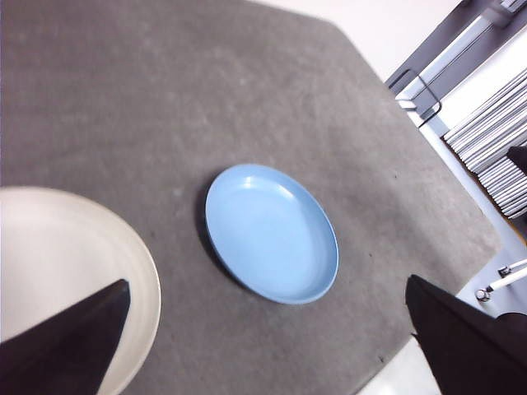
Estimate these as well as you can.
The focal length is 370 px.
(1) Seen from the wrist camera, is moving the blue plate located at 272,234 toward the white plate located at 67,247 a move to the right or to the left?
[A] left [B] right
Solution: A
(2) Is the blue plate located at 272,234 less than 11 cm wide from edge to edge?
[A] No [B] Yes
Solution: A
